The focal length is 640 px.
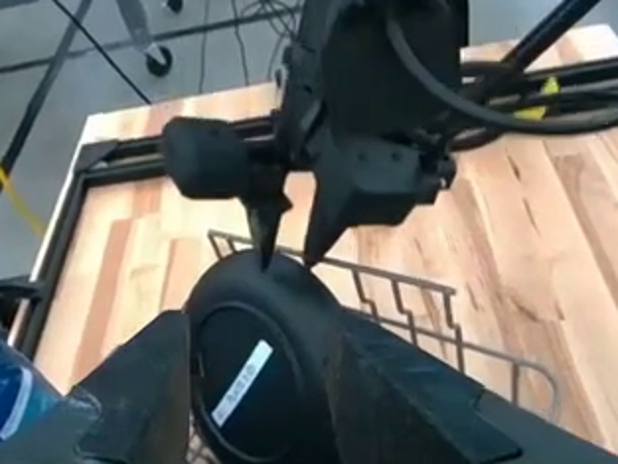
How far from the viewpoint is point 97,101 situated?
255.7 cm

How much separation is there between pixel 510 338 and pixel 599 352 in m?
0.071

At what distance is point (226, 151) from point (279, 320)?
0.131 m

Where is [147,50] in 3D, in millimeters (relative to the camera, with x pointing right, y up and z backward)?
(-670, 752, -2574)

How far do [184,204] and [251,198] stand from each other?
451 millimetres

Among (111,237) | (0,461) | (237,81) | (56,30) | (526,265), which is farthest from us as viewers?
(56,30)

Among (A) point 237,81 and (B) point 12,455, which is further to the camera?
(A) point 237,81

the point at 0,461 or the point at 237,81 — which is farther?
the point at 237,81

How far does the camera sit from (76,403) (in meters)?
0.068

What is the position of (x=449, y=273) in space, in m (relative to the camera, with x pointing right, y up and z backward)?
(0.139, -0.042, -0.684)

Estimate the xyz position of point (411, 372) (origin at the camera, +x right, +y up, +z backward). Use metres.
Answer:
(0.012, -0.018, -0.083)

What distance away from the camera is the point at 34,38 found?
122.55 inches

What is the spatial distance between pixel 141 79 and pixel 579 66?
2063mm

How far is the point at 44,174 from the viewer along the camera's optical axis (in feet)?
7.387

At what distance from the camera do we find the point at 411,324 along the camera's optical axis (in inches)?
24.55

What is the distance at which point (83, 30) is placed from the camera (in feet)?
9.273

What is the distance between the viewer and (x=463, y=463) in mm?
64

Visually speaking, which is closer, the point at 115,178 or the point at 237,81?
the point at 115,178

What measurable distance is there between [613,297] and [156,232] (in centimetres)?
49.3

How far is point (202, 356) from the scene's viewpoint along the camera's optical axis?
48.8 cm

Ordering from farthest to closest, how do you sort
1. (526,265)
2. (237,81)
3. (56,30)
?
(56,30) > (237,81) > (526,265)

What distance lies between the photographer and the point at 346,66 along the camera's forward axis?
27.5 centimetres

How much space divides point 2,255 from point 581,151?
1.778m
